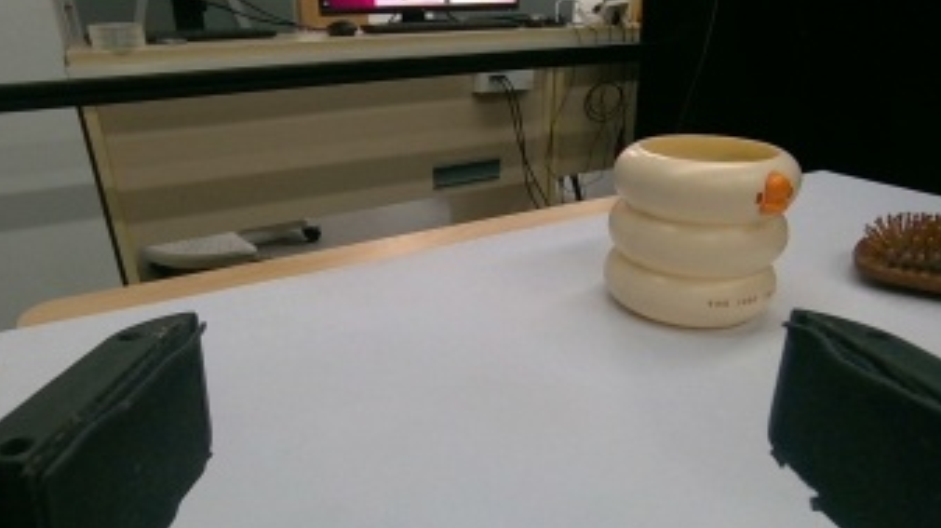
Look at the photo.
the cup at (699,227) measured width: 9.8 centimeters
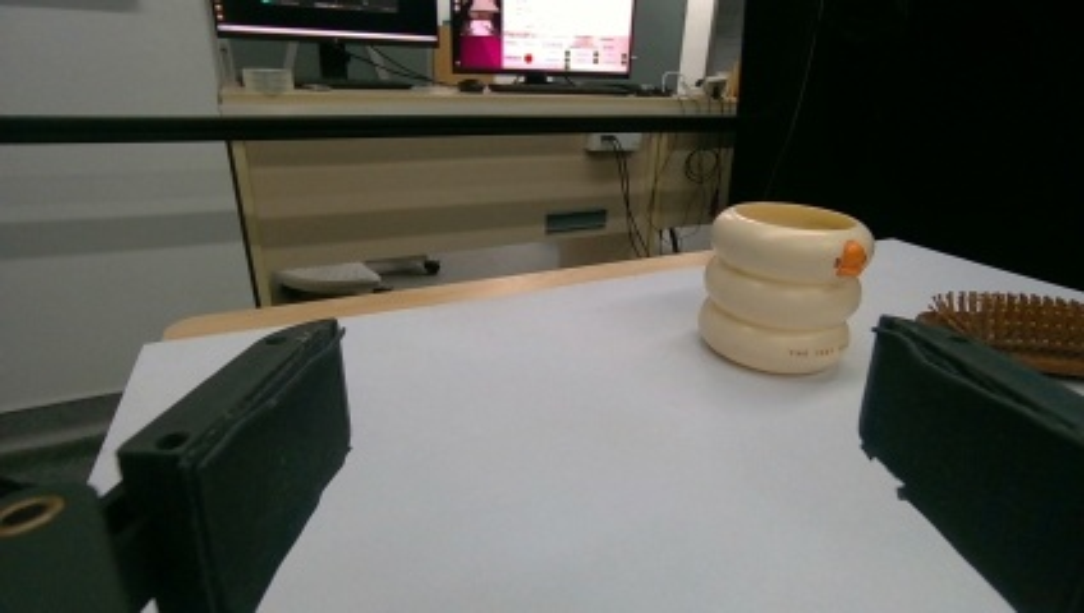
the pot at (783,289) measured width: 10.0 centimeters
